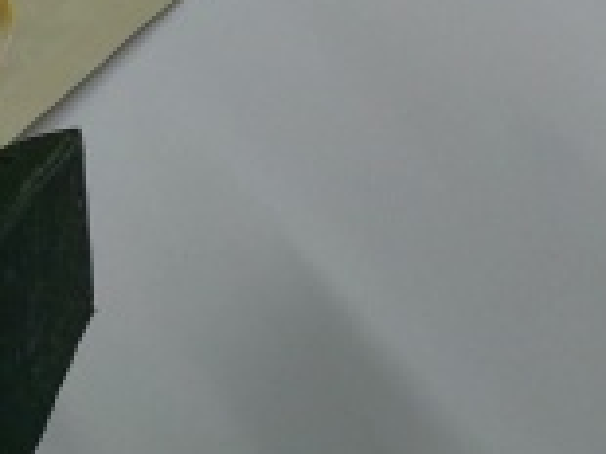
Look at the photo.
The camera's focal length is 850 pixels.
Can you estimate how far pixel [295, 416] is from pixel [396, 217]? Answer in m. 0.043 m
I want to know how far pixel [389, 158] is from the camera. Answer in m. 0.168 m
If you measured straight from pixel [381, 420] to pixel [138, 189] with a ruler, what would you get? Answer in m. 0.058 m
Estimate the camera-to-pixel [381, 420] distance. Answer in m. 0.145 m
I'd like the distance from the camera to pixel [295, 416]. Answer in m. 0.142 m
